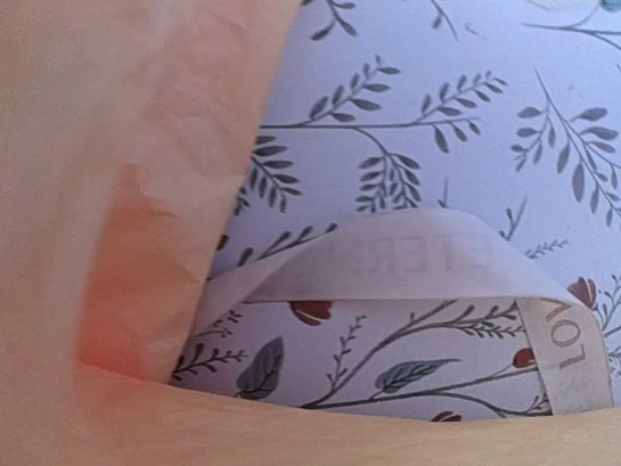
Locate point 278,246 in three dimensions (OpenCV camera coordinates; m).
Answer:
(-0.009, 0.004, 0.108)

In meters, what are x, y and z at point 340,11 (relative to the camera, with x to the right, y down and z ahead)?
(0.008, -0.066, 0.103)

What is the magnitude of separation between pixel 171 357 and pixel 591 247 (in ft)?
0.425

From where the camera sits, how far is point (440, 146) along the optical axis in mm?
100

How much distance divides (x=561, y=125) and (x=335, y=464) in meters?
0.108

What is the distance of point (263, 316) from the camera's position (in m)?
0.109

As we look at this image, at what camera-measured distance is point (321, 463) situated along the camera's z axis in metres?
0.074

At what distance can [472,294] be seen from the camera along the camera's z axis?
0.327ft

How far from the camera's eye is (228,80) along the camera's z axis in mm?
98

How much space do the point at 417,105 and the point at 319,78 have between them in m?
0.029

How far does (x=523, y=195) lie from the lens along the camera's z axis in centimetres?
9.7

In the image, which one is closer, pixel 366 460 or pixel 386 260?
pixel 366 460

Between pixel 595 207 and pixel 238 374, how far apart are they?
0.389 feet

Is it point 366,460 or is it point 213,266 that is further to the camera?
point 213,266

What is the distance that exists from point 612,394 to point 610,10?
5.09 inches

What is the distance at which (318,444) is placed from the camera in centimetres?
8.2

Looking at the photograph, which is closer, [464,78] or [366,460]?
[366,460]

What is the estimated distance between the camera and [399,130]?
10.2cm

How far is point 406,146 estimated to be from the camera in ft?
0.333

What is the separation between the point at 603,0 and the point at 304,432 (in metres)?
0.164

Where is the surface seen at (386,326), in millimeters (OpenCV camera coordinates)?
(21, 26, 104)
